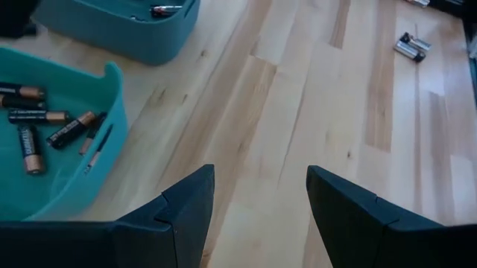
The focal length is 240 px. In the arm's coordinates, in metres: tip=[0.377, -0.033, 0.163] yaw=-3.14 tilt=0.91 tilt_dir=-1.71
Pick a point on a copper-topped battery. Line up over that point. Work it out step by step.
Copper-topped battery: at (27, 116)
Going straight down, the gripper lands at: (223, 235)
Error right in the image ≈ -0.203 m
Error up in the image ≈ 0.098 m
Image right, in the arm's axes = (cos(yaw), sin(yaw)) = (cos(-3.14), sin(-3.14)) = (-1.000, -0.002)
Image up, in the arm's axes = (-sin(yaw), cos(yaw)) = (0.002, -1.000)
Move = error right × image right + error up × image up = -0.203 × (-1.000, -0.002) + 0.098 × (0.002, -1.000) = (0.203, -0.098) m
Target = tip + move = (0.377, -0.033) + (0.203, -0.098) = (0.580, -0.131) m
Length of the move = √(0.203² + (-0.098)²) = 0.225 m
Lined up before the move (within 0.02 m)? 0.225 ≥ 0.02, so no
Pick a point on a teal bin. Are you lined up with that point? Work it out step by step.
Teal bin: at (85, 89)
Going straight down, the gripper lands at: (223, 235)
Error right in the image ≈ -0.154 m
Error up in the image ≈ 0.128 m
Image right, in the arm's axes = (cos(yaw), sin(yaw)) = (cos(-3.14), sin(-3.14)) = (-1.000, -0.002)
Image up, in the arm's axes = (-sin(yaw), cos(yaw)) = (0.002, -1.000)
Move = error right × image right + error up × image up = -0.154 × (-1.000, -0.002) + 0.128 × (0.002, -1.000) = (0.154, -0.128) m
Target = tip + move = (0.377, -0.033) + (0.154, -0.128) = (0.531, -0.161) m
Length of the move = √(0.154² + (-0.128)²) = 0.200 m
Lined up (within 0.02 m)? 0.200 ≥ 0.02, so no
